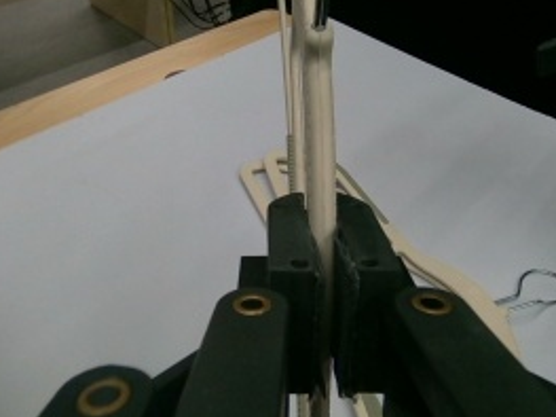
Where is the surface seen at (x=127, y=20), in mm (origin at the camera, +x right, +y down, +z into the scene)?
(-607, -761, 1829)

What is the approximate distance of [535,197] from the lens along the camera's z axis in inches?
17.11

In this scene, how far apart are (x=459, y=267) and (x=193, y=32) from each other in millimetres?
1648

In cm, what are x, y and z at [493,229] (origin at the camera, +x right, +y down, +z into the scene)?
(18.9, 1.8, 40.5)

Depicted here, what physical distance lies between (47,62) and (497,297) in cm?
173.9

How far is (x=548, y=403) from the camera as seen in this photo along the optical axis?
0.05 m

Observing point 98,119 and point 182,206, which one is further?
point 98,119

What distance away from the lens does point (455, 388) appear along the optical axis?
5.6 centimetres

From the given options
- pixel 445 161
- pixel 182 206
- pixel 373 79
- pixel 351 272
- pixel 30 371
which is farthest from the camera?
pixel 373 79

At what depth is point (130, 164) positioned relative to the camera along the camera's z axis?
436 mm

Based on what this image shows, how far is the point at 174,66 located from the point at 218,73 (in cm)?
7.4

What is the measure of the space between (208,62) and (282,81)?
0.10 metres

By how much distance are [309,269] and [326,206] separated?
16 millimetres

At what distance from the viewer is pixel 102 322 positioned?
12.68 inches

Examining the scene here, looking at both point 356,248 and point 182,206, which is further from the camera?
point 182,206

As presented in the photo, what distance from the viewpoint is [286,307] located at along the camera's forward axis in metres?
0.07

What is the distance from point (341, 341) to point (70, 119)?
471 mm

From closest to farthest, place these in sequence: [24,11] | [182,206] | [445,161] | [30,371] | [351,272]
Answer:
[351,272] → [30,371] → [182,206] → [445,161] → [24,11]

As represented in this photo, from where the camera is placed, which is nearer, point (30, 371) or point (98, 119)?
point (30, 371)

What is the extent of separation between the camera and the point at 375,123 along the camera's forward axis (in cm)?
50.2

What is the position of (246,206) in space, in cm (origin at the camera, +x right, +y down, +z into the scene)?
(-2.8, -0.2, 40.8)

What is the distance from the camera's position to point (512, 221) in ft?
1.36

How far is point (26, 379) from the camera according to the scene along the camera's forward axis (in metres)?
0.29
